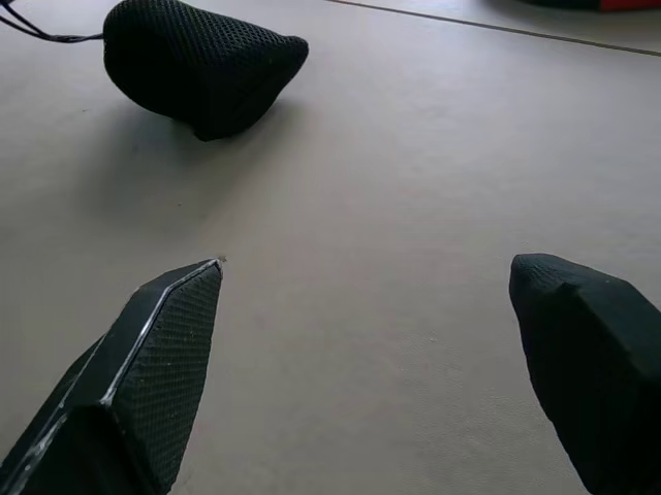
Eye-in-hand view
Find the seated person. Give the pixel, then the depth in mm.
I can't find the seated person in this picture.
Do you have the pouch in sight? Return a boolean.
True
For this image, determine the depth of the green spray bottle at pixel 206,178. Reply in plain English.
I don't see the green spray bottle anywhere in the frame.
